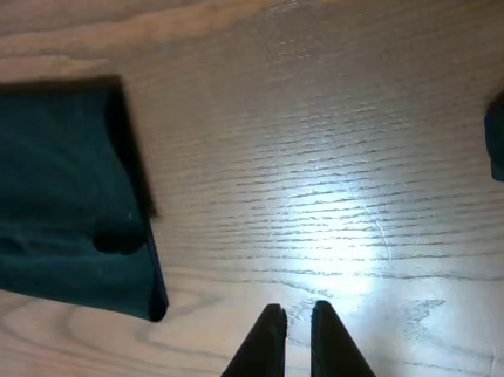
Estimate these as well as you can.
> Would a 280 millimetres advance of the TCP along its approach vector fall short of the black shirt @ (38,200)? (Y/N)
N
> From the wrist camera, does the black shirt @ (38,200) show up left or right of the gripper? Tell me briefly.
From what I can see, left.
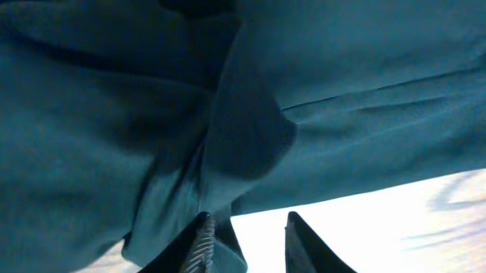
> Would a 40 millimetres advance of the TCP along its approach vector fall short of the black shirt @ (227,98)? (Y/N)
Y
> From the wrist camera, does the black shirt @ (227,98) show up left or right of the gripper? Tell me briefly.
From what I can see, left.
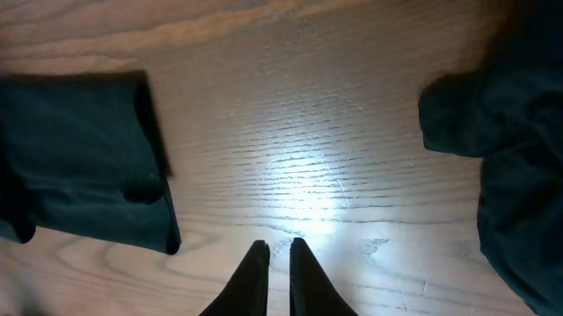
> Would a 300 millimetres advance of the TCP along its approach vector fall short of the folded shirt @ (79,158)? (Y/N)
N
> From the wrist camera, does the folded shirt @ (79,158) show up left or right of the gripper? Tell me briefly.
From what I can see, left.
